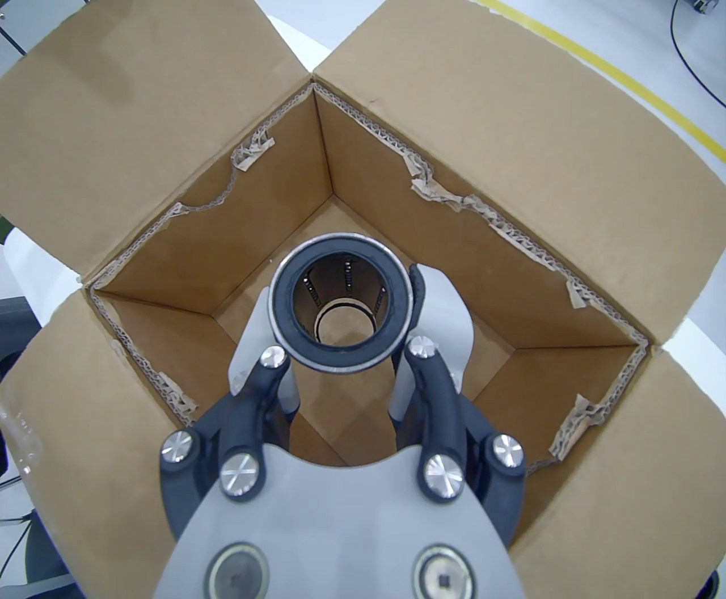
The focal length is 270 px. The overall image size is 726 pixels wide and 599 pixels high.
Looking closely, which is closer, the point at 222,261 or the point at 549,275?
the point at 549,275

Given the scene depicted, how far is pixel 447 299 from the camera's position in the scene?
0.299ft

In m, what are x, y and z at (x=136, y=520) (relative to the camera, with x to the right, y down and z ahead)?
(-0.122, 0.134, 0.141)

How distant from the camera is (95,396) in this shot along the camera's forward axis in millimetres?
157

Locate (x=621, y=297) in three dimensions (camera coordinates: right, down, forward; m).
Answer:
(0.162, 0.006, 0.148)

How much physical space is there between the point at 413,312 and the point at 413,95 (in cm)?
17.5

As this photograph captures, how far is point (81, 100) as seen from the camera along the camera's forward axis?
0.15 meters

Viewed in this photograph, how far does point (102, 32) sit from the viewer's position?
15.0 centimetres

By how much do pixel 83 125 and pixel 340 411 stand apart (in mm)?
312

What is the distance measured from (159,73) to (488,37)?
22.7 cm

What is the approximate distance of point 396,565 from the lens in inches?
1.74

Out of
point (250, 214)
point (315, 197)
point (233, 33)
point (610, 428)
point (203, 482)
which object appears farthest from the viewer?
point (315, 197)

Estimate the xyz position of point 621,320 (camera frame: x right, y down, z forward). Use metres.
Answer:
(0.165, 0.020, 0.151)

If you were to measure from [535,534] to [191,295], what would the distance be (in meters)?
0.32

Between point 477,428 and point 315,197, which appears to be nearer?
point 477,428

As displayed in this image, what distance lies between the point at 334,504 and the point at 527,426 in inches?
7.57

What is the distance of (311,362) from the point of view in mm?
88

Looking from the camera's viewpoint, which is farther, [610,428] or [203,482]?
[610,428]

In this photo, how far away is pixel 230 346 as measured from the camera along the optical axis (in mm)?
292

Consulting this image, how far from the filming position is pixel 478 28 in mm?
180

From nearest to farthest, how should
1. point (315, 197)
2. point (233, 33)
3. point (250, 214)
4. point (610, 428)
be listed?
point (610, 428) < point (233, 33) < point (250, 214) < point (315, 197)

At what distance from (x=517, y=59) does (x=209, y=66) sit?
0.21 metres

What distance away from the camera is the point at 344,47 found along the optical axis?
0.20 m
